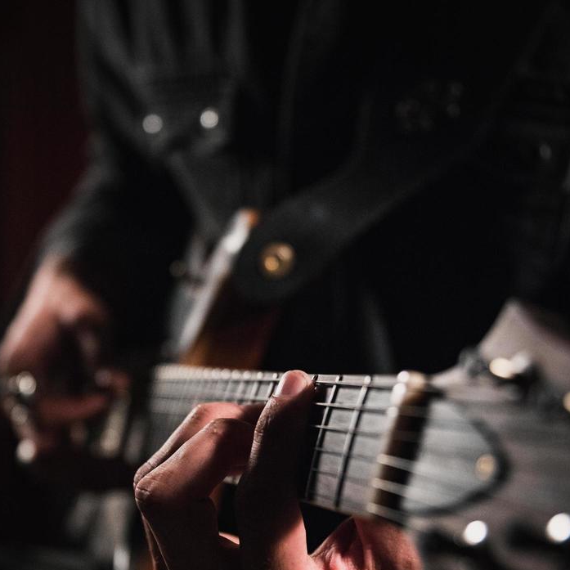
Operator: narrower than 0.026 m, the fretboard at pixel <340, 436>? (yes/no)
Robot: No
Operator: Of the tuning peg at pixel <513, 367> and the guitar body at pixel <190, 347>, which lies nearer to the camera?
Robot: The tuning peg
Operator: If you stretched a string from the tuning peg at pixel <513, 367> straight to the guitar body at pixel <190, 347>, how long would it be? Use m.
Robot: Approx. 0.380 m
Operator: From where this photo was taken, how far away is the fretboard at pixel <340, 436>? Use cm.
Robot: Approx. 30.3 cm
